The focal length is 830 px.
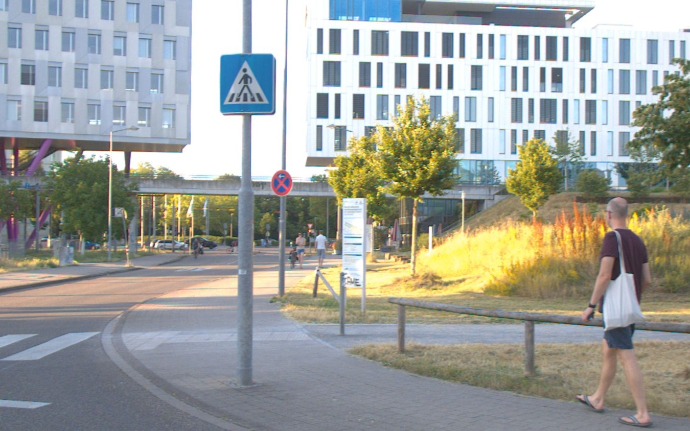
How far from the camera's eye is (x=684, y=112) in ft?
28.0

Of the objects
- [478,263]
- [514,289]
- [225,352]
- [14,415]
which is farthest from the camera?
[478,263]

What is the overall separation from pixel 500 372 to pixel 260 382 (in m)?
2.62

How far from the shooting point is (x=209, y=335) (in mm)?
13222

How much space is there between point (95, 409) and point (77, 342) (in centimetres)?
551

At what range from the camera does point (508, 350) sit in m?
10.9

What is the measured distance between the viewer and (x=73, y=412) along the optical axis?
7546 millimetres

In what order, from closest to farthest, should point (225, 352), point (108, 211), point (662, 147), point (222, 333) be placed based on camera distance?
point (662, 147), point (225, 352), point (222, 333), point (108, 211)

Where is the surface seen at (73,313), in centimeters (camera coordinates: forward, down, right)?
(1898, 212, -616)

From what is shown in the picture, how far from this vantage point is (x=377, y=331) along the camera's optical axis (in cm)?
1366

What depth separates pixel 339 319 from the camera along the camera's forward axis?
14600 mm

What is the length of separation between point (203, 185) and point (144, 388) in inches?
2866

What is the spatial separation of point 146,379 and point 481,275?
1674cm

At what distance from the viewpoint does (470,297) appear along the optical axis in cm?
2040

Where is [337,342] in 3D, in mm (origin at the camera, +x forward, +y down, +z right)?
(12190, 1786, -108)

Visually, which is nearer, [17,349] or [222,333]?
[17,349]

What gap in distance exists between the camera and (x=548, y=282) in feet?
63.5

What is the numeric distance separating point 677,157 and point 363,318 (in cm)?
694

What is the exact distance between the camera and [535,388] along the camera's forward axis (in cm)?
809

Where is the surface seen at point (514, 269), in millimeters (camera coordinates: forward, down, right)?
(20498, 1302, 4255)

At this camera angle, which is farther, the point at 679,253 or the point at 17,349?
the point at 679,253

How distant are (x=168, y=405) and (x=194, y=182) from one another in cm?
7383
